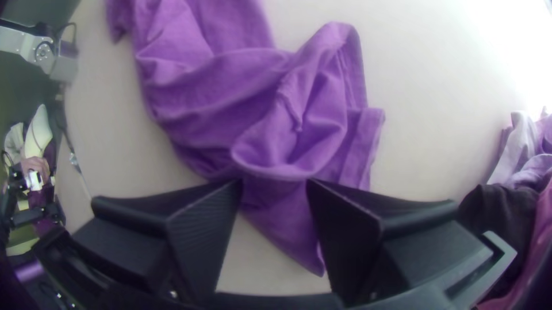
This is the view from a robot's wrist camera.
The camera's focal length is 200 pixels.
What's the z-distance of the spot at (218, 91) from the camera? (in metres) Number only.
0.134
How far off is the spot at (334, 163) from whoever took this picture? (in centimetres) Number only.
13.6
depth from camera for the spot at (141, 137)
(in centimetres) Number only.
18.7
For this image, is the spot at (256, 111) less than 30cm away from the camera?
Yes
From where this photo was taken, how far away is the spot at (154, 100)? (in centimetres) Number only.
14.1
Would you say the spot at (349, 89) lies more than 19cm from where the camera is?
No
